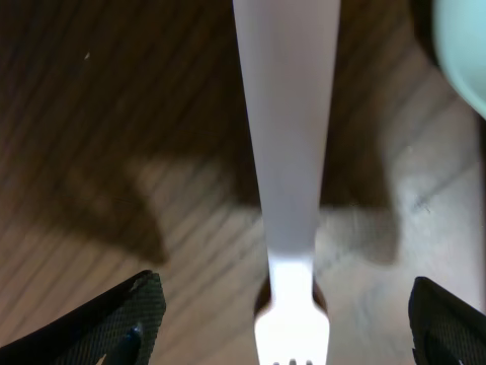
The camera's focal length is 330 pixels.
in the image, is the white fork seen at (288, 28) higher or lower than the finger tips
Higher
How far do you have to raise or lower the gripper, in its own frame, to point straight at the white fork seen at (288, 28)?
2.8 in up
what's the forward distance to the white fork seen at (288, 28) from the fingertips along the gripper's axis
Approx. 0.3 in
